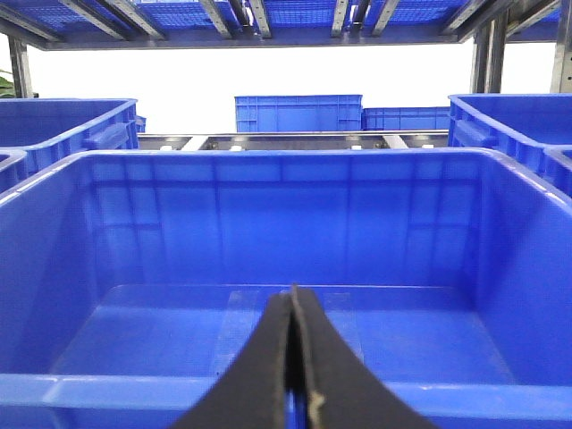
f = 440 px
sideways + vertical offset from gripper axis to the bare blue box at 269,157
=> Left: 0.020 meters; down: 0.041 meters
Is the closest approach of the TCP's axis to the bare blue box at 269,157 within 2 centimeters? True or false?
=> False
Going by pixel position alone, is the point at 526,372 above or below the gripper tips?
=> Below
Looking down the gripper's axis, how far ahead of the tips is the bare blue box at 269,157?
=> 0.337 meters
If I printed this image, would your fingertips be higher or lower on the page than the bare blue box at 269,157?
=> Lower
